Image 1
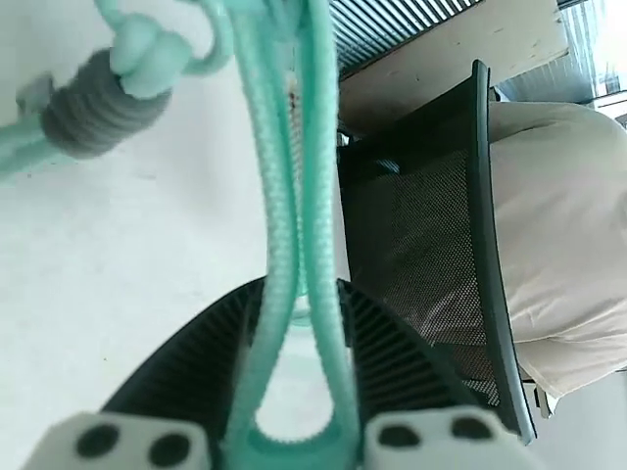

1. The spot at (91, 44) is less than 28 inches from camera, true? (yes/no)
yes
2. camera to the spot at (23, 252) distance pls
11.5 inches
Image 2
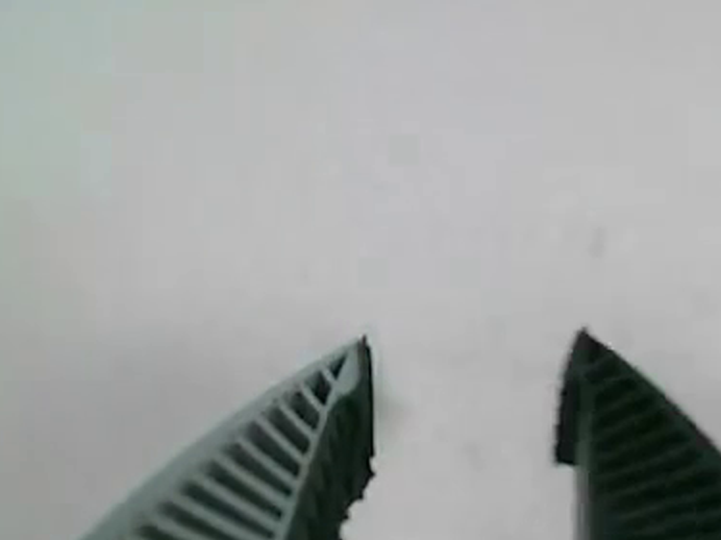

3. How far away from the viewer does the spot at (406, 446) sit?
7.7 inches
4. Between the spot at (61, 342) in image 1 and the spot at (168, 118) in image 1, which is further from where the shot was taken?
the spot at (168, 118) in image 1
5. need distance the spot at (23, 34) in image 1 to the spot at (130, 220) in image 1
6.0 inches
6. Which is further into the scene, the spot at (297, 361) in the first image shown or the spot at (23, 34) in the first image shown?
the spot at (297, 361) in the first image shown
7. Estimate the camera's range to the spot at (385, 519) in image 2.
7.5 inches
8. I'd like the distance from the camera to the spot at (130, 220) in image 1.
14.4 inches
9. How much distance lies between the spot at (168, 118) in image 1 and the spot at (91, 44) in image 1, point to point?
3.4 inches
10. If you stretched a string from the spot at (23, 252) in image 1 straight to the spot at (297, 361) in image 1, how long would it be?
11.9 inches
